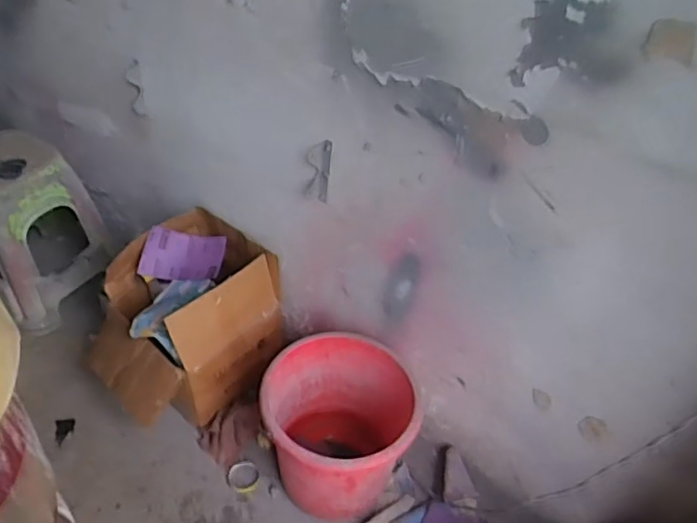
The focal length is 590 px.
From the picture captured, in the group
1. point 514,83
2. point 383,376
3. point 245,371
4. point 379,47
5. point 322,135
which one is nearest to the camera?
point 514,83

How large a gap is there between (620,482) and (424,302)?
1.927 feet

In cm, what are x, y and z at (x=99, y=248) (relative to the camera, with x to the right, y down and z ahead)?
(-82.0, -4.2, 192.6)

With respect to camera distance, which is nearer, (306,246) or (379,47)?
(379,47)

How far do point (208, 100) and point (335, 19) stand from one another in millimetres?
526

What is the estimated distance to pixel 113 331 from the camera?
160.3cm

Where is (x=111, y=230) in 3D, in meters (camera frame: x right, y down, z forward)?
(-0.844, -0.111, 2.077)

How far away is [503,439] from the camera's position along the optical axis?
1.485 meters

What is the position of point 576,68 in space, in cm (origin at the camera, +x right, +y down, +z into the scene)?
(36.6, -31.0, 96.1)

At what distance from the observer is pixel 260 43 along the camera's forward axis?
4.417ft

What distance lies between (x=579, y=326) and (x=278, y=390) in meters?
0.717

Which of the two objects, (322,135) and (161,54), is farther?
(161,54)

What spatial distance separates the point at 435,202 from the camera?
125.5 centimetres

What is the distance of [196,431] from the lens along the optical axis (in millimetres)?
1623

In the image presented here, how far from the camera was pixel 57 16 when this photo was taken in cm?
178.0

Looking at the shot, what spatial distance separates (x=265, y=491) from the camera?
1516mm

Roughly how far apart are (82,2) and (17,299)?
0.902m

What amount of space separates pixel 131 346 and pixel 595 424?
114.9 centimetres

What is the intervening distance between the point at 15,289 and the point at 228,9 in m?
1.059

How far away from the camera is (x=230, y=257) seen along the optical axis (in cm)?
167.5

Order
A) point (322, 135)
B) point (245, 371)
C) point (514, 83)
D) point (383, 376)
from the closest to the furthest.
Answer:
1. point (514, 83)
2. point (322, 135)
3. point (383, 376)
4. point (245, 371)

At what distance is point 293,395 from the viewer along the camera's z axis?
152.3cm

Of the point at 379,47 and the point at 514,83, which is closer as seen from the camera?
the point at 514,83
